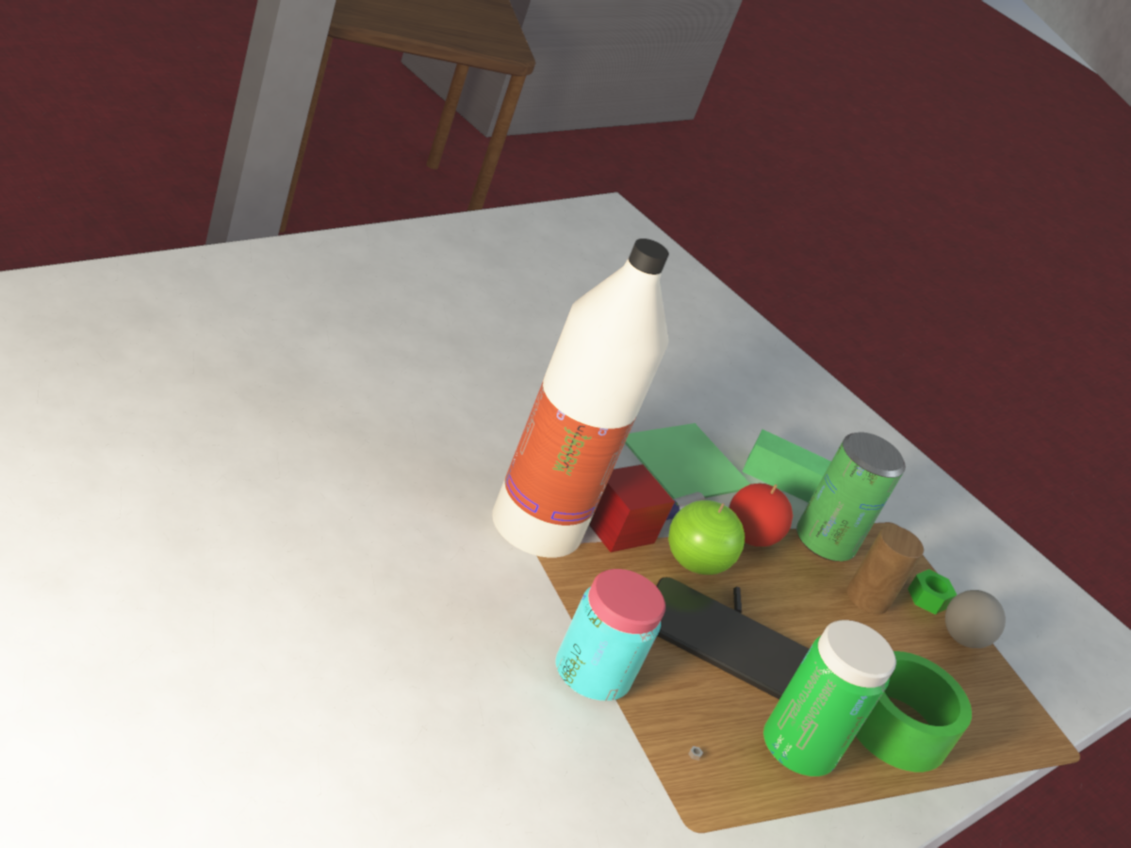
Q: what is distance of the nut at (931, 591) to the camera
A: About 1.50 meters.
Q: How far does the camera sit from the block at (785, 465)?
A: Roughly 1.57 meters from the viewpoint.
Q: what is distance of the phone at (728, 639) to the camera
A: The camera is 1.36 meters from the phone at (728, 639).
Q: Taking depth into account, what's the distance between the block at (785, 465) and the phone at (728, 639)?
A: roughly 0.27 meters
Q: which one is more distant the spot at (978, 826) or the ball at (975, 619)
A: It would be the spot at (978, 826).
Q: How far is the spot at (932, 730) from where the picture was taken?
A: It's roughly 1.29 meters from the lens.
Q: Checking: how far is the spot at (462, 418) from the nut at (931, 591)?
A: Just about 0.50 meters.
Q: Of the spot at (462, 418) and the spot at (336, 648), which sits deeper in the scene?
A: The spot at (462, 418) lies farther out.
